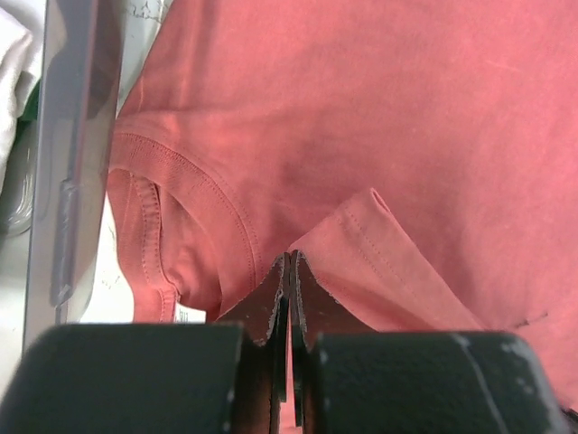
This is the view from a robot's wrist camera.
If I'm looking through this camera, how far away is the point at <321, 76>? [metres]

0.182 m

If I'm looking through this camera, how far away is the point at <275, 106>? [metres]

0.184 m

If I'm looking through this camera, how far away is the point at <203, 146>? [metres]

0.185 m

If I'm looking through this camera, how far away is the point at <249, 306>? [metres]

0.089 m

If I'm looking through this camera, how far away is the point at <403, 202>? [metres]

0.201 m

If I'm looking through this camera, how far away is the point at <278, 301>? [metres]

0.092 m

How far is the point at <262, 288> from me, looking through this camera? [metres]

0.102 m

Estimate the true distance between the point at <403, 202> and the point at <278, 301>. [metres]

0.131 m

